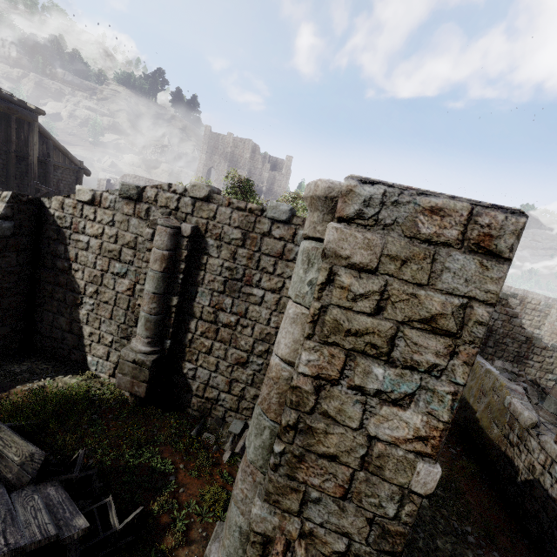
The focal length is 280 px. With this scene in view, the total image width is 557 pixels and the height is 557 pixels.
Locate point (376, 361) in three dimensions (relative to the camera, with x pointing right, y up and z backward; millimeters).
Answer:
(790, -670, -2246)

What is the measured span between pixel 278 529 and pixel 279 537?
6 cm

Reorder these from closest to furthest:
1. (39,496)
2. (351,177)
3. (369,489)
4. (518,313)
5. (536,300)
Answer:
(351,177), (369,489), (39,496), (518,313), (536,300)

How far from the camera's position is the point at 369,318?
7.27ft

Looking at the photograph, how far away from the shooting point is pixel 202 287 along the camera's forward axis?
8.00 meters

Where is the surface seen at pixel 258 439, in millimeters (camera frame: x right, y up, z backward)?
(-216, -1699, -2947)

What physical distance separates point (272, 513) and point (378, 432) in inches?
50.4

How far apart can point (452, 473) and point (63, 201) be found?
15.0 m

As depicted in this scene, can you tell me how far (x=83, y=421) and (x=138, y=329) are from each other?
8.37 feet

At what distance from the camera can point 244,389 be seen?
8109 millimetres

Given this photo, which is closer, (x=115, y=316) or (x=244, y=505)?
(x=244, y=505)

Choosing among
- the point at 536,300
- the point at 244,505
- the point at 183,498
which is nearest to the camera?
the point at 244,505

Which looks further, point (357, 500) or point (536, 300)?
point (536, 300)

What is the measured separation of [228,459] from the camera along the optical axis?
7.26 m

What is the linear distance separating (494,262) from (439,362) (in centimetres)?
84

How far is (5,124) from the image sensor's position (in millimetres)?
16844

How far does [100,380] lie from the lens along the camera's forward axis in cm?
904

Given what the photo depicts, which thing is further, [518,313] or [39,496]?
[518,313]

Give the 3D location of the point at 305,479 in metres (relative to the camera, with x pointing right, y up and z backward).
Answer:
(0.25, -1.80, -2.49)

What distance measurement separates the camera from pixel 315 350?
233cm

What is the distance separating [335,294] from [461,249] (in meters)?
0.97

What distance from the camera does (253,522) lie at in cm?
262

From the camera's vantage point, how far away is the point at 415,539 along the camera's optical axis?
650cm
